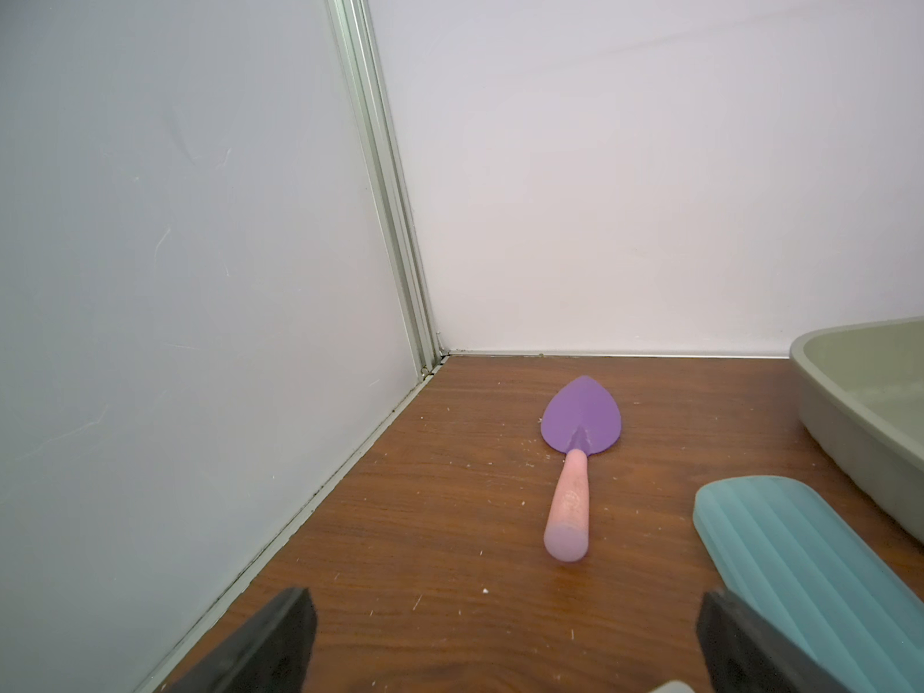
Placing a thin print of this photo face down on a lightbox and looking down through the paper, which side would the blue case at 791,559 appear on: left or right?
left
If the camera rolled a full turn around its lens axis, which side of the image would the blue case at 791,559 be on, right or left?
right
